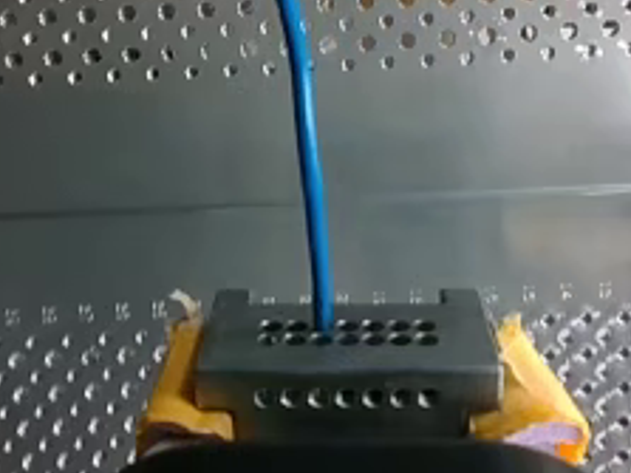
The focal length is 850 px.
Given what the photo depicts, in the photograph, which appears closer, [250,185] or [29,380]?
[250,185]

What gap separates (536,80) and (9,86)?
26.8 cm

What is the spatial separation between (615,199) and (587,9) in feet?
0.319

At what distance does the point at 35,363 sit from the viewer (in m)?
0.474

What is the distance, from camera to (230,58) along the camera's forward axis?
0.431 m

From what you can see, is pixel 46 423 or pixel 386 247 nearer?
pixel 386 247

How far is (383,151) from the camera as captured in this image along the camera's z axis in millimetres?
439

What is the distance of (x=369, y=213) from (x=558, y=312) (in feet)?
0.378

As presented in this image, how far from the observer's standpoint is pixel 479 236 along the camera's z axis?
447 millimetres

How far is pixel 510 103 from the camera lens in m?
0.430

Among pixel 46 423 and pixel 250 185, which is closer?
pixel 250 185

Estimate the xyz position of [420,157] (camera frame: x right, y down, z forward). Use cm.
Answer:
(5.4, -4.1, 43.8)

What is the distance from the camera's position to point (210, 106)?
43.8 centimetres

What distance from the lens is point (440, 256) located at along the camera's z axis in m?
0.450

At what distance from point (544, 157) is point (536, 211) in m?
0.028

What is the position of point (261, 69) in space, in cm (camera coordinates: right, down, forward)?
(-2.7, -8.5, 43.2)

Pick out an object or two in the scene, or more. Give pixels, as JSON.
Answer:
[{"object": "blue cable", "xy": [298, 92]}]

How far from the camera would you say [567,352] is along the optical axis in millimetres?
459
